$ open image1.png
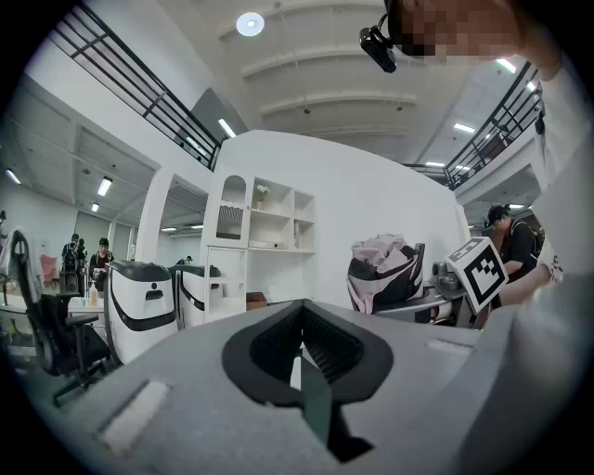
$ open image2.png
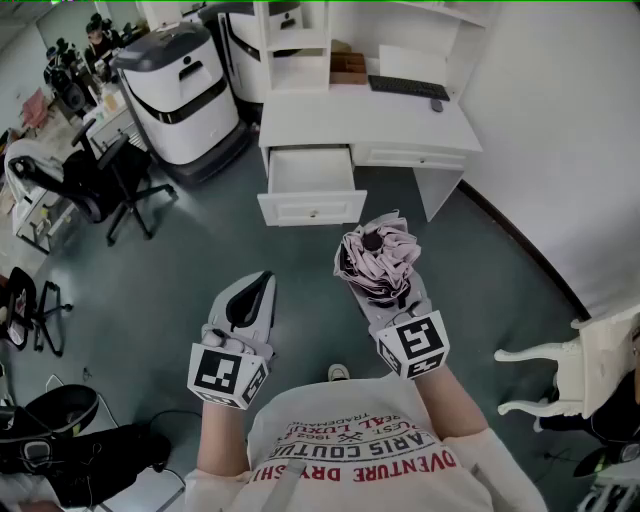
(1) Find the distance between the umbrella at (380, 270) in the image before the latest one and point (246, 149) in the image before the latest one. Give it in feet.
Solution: 9.1
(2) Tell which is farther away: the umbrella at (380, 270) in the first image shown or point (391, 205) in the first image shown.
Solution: point (391, 205) in the first image shown
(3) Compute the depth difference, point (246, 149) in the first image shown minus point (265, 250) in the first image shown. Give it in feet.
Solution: 3.5
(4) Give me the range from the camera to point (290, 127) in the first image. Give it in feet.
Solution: 13.6
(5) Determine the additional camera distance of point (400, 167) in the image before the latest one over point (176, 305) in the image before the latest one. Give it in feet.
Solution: 1.2
